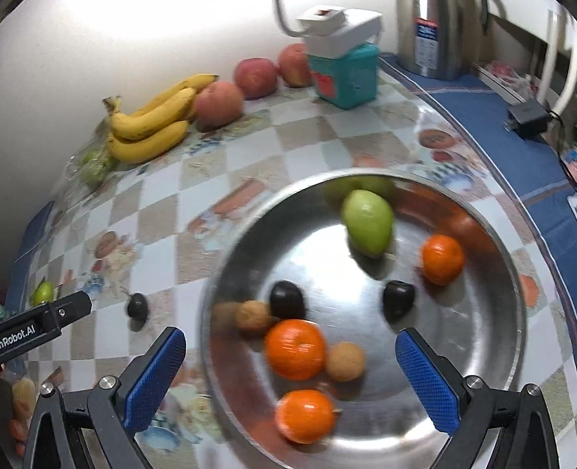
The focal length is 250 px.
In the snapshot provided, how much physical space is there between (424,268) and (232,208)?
0.610 ft

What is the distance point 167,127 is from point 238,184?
185 mm

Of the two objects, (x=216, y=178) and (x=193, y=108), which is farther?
(x=193, y=108)

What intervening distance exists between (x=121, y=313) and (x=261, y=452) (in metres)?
0.207

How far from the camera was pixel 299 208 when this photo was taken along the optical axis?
206 mm

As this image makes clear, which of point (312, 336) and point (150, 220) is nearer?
point (312, 336)

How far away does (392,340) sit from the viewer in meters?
0.156

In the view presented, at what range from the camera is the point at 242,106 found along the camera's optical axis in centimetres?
33.1

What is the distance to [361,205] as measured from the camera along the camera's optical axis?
17.8 centimetres

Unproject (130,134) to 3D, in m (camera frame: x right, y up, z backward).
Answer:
(-0.251, 0.168, -0.320)

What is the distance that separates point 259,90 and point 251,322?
0.348 m

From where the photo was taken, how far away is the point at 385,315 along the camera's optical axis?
166mm

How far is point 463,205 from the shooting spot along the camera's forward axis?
0.526 feet

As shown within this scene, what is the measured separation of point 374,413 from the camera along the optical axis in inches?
5.14

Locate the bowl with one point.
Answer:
(509, 304)

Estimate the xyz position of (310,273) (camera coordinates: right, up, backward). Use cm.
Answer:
(1.7, -3.1, -19.6)

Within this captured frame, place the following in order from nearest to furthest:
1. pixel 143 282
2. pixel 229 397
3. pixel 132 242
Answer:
pixel 229 397
pixel 143 282
pixel 132 242

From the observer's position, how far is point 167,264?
234 millimetres
